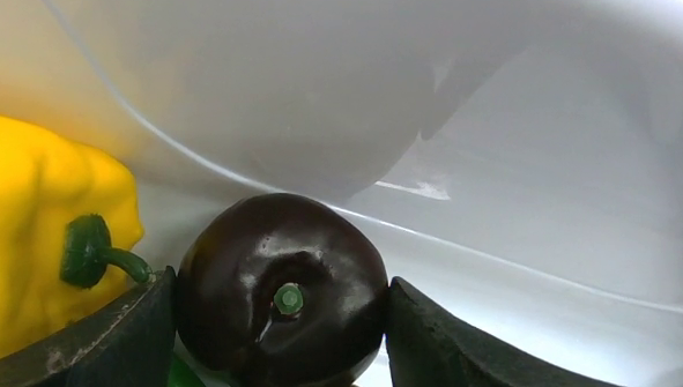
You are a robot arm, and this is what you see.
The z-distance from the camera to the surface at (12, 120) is 0.107 m.
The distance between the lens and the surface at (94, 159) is 0.124 m.
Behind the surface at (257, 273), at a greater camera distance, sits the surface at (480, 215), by 0.060 m.
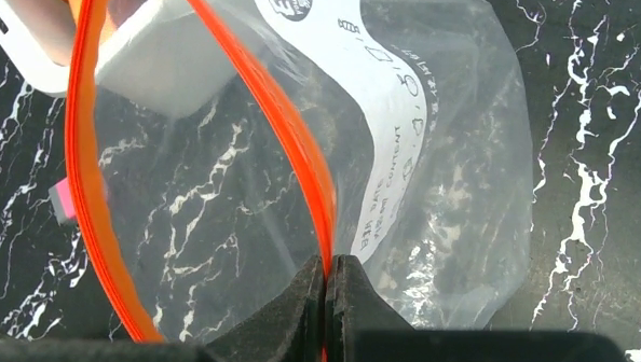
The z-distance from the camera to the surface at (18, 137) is 0.555 m.
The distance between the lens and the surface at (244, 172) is 0.452 m.
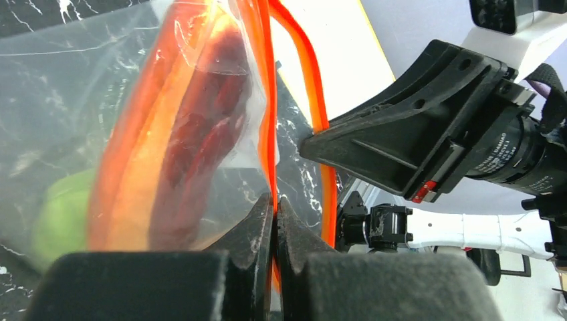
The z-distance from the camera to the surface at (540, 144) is 0.200 m.
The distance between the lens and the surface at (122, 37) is 0.369 m.
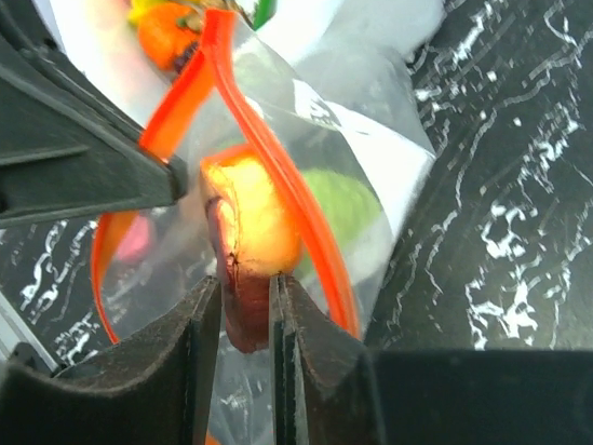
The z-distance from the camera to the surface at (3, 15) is 0.166 m.
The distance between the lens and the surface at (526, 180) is 0.358 m.
